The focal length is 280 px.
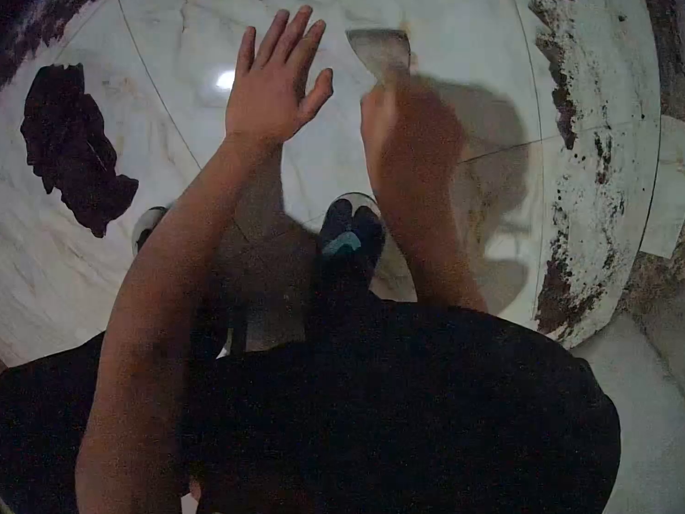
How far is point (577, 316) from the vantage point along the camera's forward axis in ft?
2.146

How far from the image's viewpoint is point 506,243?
1.534ft

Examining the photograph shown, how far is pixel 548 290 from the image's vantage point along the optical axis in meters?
0.564

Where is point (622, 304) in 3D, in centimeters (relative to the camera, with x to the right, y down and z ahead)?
(106.5, 15.8, 66.7)

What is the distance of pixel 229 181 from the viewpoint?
339 millimetres

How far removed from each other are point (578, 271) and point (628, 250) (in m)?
0.268

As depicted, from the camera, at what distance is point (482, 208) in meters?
0.417

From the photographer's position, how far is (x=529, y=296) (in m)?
0.568

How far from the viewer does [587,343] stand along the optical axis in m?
0.744

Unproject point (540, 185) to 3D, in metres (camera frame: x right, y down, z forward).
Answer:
(0.346, -0.136, 0.401)

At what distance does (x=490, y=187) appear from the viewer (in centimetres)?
39.6

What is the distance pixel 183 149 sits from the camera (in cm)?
31.5

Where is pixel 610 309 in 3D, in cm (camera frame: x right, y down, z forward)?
(97.9, 17.3, 67.4)

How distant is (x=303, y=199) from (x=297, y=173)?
38 millimetres
